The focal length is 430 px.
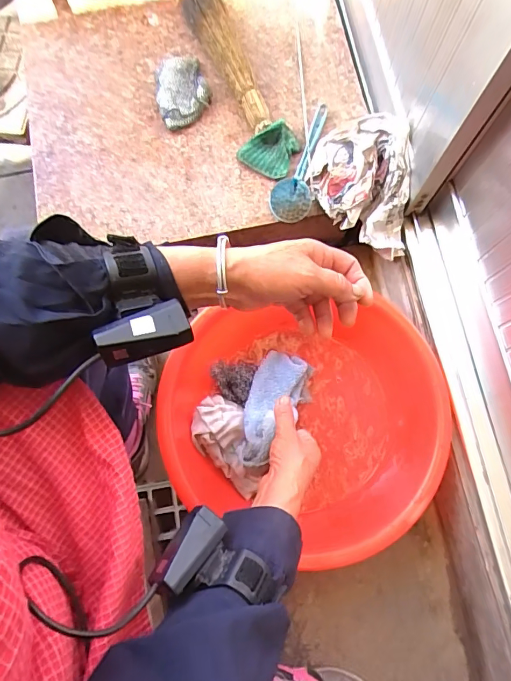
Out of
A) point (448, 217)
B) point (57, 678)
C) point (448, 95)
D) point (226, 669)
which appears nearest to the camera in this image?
point (226, 669)

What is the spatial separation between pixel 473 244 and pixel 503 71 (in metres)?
0.196

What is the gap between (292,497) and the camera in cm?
40.3

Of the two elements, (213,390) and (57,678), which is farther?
(213,390)

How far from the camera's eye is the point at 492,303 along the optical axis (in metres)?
0.496

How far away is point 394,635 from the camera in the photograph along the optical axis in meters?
0.579

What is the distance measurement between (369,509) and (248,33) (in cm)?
77.8

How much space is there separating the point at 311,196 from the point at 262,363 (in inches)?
9.84

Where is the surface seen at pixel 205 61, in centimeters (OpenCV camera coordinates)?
(-7.9, -44.1, 67.7)

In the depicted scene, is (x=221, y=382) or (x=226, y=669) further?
(x=221, y=382)

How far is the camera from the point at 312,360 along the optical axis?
0.671 metres

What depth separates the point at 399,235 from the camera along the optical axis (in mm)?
601

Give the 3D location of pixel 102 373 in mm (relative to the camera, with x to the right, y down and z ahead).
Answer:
(-161, 35, 452)

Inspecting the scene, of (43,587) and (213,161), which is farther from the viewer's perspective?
(213,161)

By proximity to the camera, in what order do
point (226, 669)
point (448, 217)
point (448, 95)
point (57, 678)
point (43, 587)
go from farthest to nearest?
point (448, 217), point (448, 95), point (43, 587), point (57, 678), point (226, 669)

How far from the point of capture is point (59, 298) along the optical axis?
0.316 meters

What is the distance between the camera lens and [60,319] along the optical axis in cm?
30.8

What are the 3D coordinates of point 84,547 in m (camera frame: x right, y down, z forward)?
(-0.150, 0.181, 0.374)

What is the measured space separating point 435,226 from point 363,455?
1.131 ft

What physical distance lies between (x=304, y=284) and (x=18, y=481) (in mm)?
296

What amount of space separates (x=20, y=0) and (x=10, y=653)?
0.985 m

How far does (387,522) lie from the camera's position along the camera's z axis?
519 mm

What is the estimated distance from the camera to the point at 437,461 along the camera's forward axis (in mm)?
522
